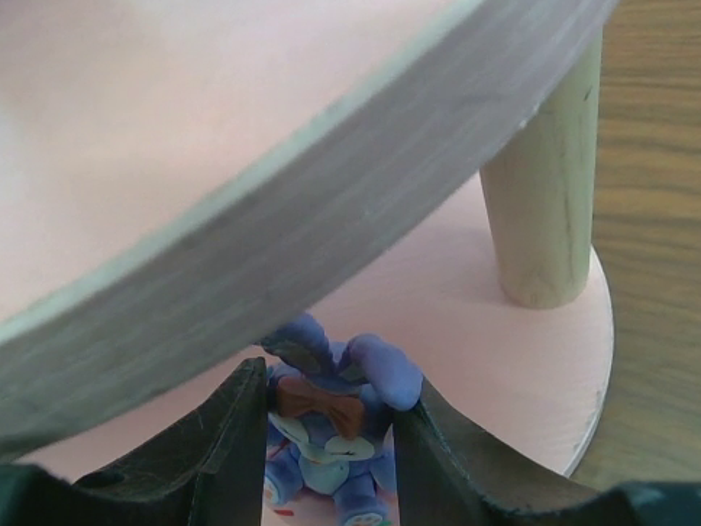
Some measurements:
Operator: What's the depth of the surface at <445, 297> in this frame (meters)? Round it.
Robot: 0.22 m.
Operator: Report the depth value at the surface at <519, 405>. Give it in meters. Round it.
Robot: 0.19 m.
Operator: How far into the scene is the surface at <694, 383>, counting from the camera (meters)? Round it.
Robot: 0.20 m.
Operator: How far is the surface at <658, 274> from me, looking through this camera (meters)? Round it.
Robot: 0.22 m.
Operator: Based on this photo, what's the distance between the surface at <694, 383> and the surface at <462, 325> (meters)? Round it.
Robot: 0.08 m.
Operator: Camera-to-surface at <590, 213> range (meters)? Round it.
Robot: 0.19 m.
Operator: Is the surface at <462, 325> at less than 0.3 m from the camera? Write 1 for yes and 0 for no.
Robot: 1
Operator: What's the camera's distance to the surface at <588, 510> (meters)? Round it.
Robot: 0.04 m.
